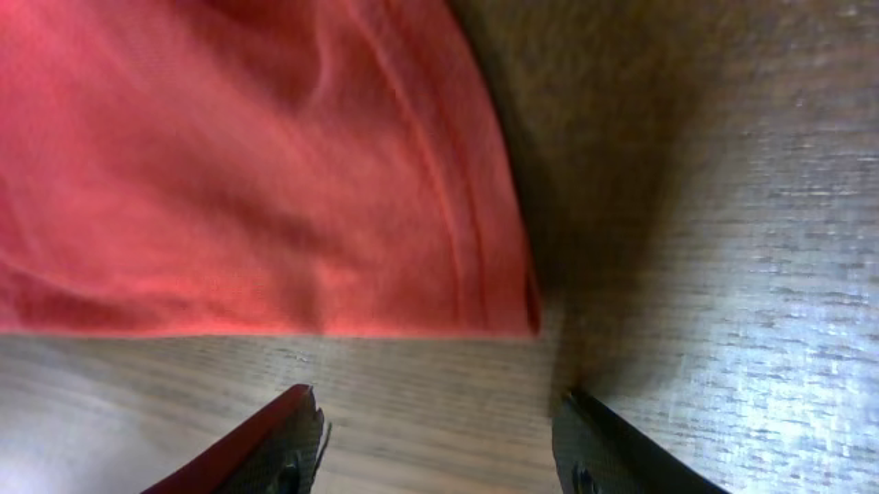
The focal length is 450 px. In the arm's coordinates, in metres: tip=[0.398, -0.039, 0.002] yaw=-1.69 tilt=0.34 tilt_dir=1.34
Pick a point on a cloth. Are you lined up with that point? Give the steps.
Cloth: at (257, 184)
Going straight down, the gripper lands at: (453, 372)
Offset right in the image ≈ -0.047 m
Offset up in the image ≈ 0.043 m
Image right, in the arm's axes = (cos(yaw), sin(yaw)) = (cos(-1.69), sin(-1.69)) = (-0.119, -0.993)
Image up, in the arm's axes = (-sin(yaw), cos(yaw)) = (0.993, -0.119)
Move = offset right × image right + offset up × image up = -0.047 × (-0.119, -0.993) + 0.043 × (0.993, -0.119) = (0.048, 0.042) m
Target = tip + move = (0.398, -0.039) + (0.048, 0.042) = (0.446, 0.003) m
Length of the move = √(0.048² + 0.042²) = 0.064 m
Lined up (within 0.02 m)? 0.064 ≥ 0.02, so no
